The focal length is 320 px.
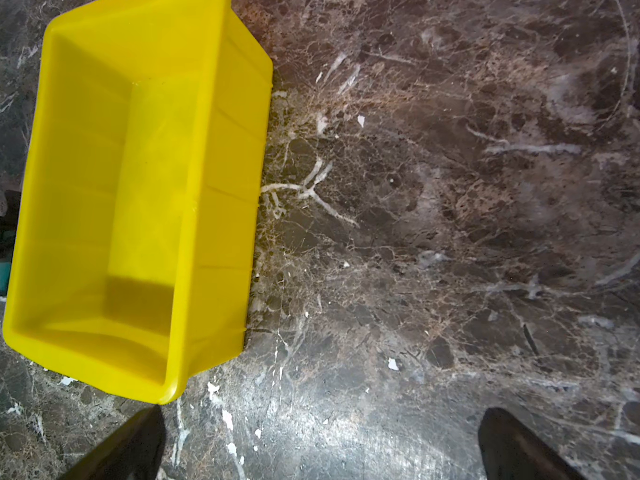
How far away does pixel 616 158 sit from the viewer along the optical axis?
17.2 cm

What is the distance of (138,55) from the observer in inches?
9.84

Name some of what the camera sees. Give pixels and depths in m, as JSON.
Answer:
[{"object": "bin", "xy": [232, 172], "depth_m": 0.206}]

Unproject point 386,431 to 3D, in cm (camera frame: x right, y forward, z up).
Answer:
(4.2, 20.3, -11.3)

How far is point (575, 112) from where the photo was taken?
18.1 centimetres

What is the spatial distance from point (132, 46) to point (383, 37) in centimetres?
18.8

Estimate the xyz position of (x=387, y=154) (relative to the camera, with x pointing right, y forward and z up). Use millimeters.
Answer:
(46, 218, 55)

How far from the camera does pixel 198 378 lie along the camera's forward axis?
25.9 cm

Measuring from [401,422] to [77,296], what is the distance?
0.899 ft

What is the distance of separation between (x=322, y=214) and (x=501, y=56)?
0.146m

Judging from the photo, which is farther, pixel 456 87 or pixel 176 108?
pixel 176 108

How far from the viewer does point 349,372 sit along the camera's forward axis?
8.44 inches

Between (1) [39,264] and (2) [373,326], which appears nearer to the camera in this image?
(2) [373,326]

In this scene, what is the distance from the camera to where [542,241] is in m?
0.181

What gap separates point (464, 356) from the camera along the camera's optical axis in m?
0.190

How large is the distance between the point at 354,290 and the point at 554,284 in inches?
4.52

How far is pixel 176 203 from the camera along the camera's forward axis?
266 millimetres
